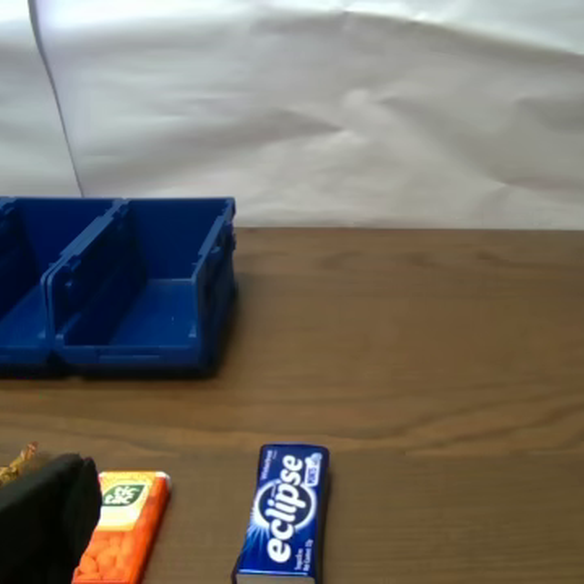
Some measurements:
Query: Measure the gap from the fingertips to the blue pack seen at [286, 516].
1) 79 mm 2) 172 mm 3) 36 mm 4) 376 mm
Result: 2) 172 mm
